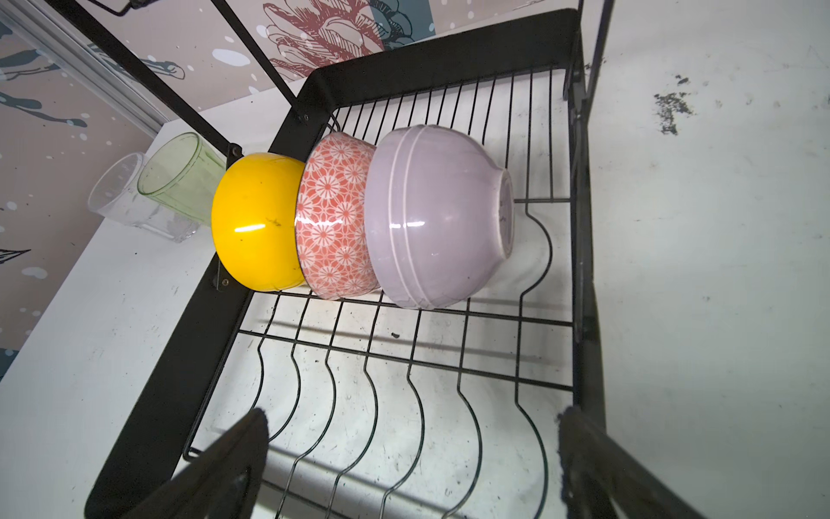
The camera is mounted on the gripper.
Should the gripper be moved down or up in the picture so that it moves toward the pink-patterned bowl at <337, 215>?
up

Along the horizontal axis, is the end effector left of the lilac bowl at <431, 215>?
yep

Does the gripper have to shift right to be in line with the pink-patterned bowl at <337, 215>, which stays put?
nope

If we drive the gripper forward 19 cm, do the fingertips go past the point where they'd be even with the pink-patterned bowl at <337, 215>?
yep

